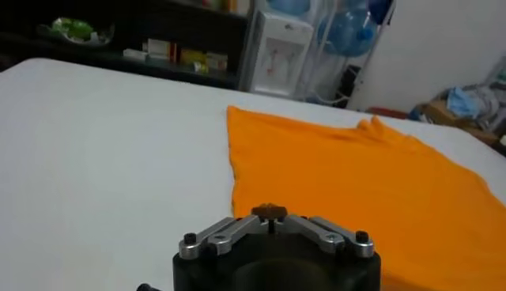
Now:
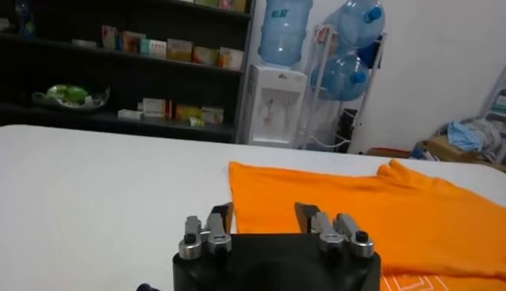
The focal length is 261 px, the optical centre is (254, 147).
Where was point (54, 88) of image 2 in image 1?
[59, 21]
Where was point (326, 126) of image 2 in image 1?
[328, 81]
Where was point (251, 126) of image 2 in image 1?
[253, 76]
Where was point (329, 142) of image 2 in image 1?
[329, 98]
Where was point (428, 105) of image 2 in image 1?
[433, 68]
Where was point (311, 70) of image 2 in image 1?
[319, 22]
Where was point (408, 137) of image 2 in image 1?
[408, 99]
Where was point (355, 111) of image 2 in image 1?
[358, 69]
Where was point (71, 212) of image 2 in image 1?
[102, 134]
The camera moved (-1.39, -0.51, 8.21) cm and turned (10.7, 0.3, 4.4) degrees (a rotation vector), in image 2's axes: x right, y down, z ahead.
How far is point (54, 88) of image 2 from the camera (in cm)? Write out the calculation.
Match in image 1: (59, 21)
Lens distortion: small
Corrected for the turn = (59, 21) rotated by (-10.7, -0.3, -4.4) degrees = (62, 90)
Parallax in x = 62 - 54 = 8 px, too small to triangulate
Estimated depth: about 144.5 cm
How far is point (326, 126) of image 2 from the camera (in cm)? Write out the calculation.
Match in image 1: (328, 81)
Lens distortion: small
Corrected for the turn = (328, 81) rotated by (-10.7, -0.3, -4.4) degrees = (321, 126)
Parallax in x = 321 - 326 = -5 px, too small to triangulate
Estimated depth: about 206.9 cm
